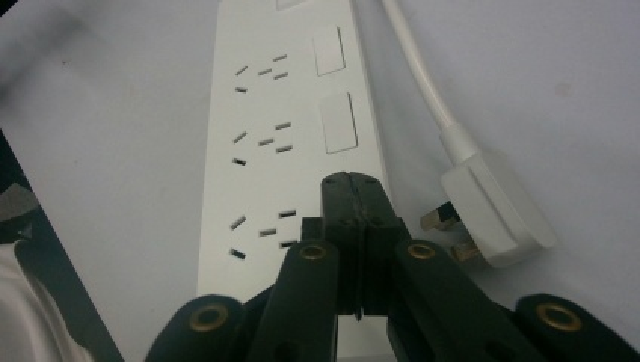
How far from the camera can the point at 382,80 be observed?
0.577 ft

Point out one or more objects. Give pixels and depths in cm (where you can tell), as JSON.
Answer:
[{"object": "cord", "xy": [421, 83]}, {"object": "lowest rocker switch", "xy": [338, 121], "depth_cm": 14.5}, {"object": "plug", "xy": [495, 216], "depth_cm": 10.0}]

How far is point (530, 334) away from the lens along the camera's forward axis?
5.4 centimetres

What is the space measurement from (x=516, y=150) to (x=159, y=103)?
223 millimetres

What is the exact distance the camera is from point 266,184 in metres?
0.145

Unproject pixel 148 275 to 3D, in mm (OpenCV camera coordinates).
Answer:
(-93, 52, 178)

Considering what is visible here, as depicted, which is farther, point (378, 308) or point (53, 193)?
point (53, 193)

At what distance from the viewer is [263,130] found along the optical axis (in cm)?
15.8

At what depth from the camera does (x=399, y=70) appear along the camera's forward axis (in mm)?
175

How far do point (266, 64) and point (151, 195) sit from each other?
106 mm

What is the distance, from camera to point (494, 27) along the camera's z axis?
0.166 meters

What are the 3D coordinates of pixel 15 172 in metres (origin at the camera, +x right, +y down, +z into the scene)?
(-0.252, -0.007, 0.270)

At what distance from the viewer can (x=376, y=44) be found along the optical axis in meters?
0.187

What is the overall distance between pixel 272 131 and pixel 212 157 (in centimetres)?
3.4

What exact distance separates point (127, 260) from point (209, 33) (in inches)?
6.64

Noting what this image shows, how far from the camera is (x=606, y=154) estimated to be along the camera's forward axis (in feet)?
0.418

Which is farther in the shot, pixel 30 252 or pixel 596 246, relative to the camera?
pixel 30 252

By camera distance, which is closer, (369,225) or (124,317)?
(369,225)
